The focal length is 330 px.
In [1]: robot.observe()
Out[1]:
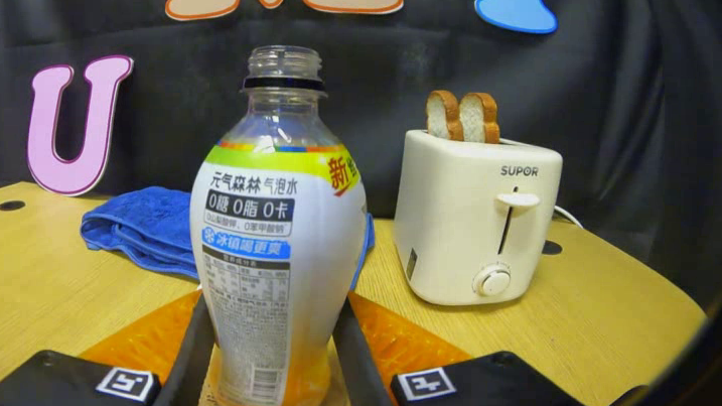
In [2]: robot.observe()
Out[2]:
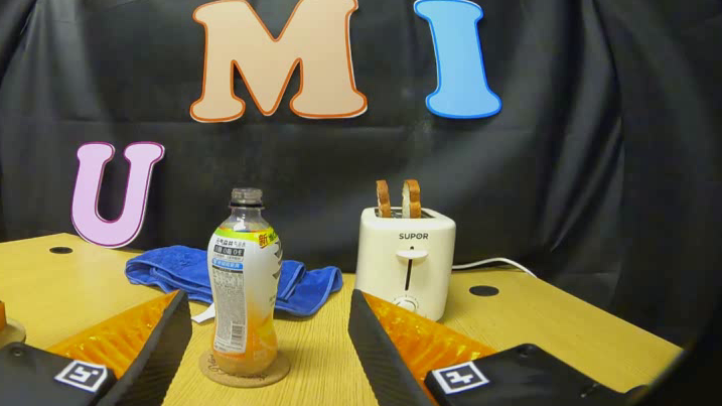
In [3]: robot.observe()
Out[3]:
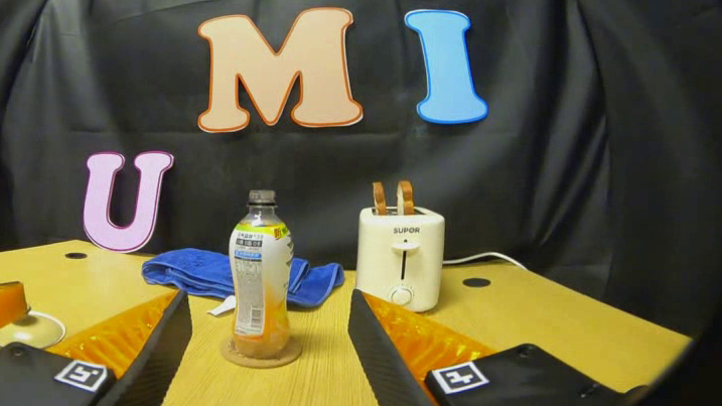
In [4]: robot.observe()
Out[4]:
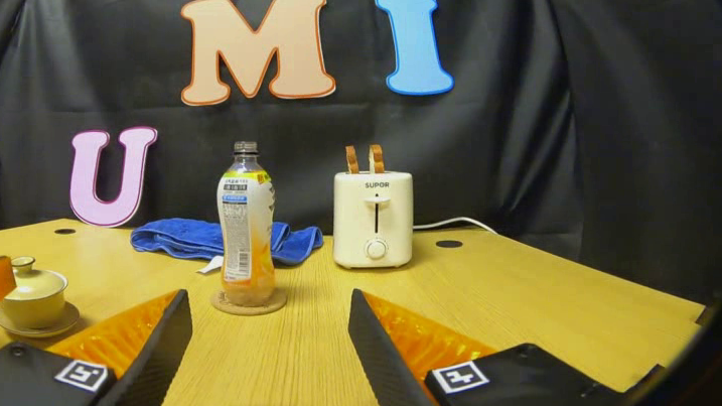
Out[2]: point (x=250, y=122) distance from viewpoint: 0.619 m
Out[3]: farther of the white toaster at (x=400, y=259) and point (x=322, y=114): point (x=322, y=114)
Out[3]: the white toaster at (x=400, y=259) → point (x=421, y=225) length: 0.062 m
